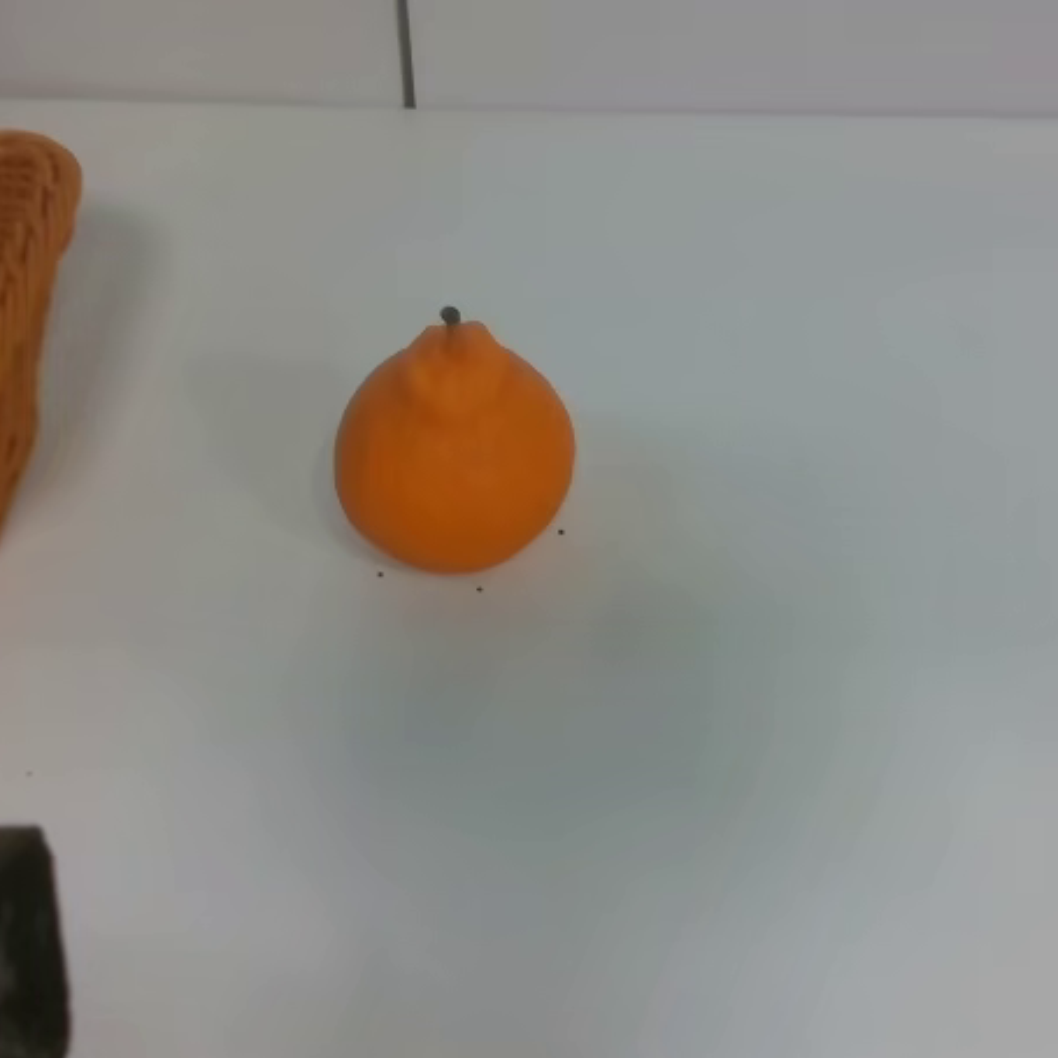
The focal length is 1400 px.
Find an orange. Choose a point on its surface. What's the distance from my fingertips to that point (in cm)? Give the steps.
Where the fingertips would meet: pixel (596, 926), depth ≈ 12.0 cm
Orange: pixel (456, 449), depth ≈ 45.0 cm
Forward = object depth − fingertip depth = 45.0 − 12.0 = 33.0 cm
Right of the fingertips ≈ -3.2 cm
Down from the fingertips ≈ -6.8 cm
Distance = √(forward² + right² + down²) = √(33.0² + (-3.2)² + (-6.8)²) = 33.8 cm
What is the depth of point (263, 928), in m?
0.41
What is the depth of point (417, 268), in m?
0.61
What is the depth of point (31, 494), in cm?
53.1
